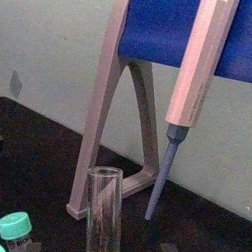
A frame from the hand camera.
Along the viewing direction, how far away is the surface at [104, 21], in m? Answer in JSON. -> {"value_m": 0.550}
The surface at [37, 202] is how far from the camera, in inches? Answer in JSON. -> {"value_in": 17.2}
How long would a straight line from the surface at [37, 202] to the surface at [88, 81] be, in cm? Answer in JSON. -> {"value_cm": 26.8}
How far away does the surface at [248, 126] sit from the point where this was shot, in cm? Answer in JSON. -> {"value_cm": 41.7}
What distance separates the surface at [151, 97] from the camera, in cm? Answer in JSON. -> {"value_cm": 44.1}
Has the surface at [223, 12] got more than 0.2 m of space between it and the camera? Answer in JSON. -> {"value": true}
